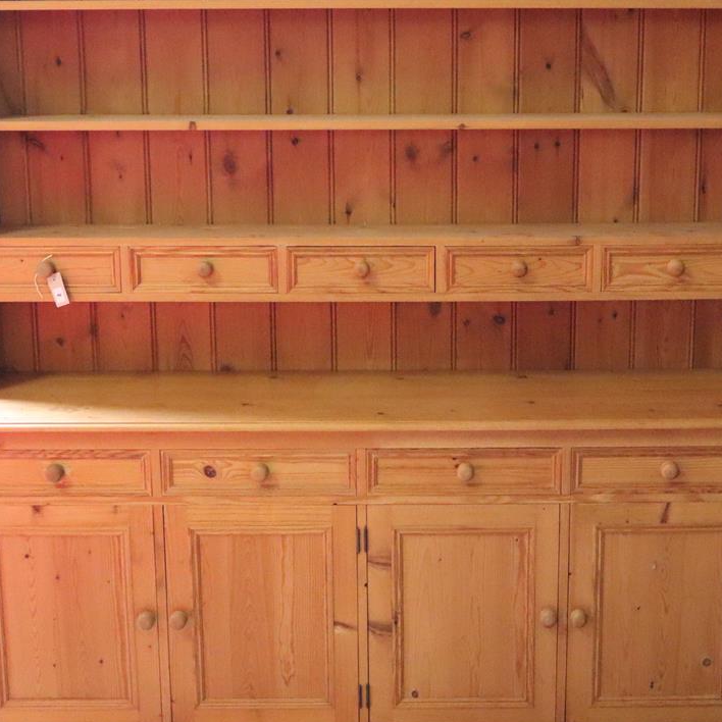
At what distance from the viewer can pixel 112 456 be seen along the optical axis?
8.35 ft

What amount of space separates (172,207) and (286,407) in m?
0.59

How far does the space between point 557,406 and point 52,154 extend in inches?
51.7

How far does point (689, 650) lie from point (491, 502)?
55 centimetres

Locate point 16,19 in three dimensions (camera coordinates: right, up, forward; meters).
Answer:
(-0.80, 0.79, 2.76)

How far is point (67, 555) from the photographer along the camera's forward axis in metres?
2.59

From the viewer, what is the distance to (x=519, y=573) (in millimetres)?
2596

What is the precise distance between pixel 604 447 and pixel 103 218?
4.19ft

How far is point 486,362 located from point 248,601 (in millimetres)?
807

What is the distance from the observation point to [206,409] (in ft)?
8.55

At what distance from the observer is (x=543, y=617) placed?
260 cm

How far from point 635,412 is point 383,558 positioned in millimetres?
619

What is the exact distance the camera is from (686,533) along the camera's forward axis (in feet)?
8.46

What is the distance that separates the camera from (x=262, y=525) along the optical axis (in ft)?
8.45

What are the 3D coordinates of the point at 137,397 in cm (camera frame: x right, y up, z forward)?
(-50, -8, 269)

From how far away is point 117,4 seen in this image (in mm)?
2541

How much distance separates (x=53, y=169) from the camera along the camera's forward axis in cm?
283

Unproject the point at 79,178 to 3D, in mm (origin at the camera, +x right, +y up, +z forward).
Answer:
(-669, 432, 2836)
